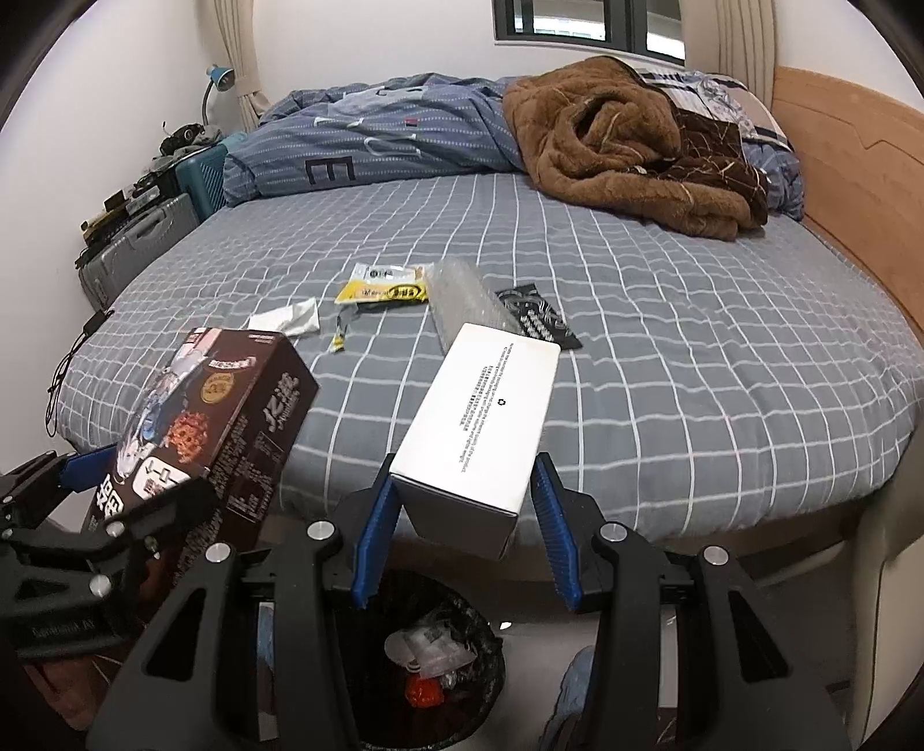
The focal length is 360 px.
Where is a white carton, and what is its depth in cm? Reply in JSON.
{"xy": [485, 416], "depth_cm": 11.2}
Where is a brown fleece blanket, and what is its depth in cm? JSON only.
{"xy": [624, 145], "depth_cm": 62.0}
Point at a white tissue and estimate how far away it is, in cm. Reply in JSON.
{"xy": [289, 318], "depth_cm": 38.6}
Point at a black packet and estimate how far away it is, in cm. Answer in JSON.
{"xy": [540, 315], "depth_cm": 36.8}
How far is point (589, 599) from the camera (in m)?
0.059
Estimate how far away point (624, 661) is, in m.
0.039
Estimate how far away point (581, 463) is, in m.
0.253
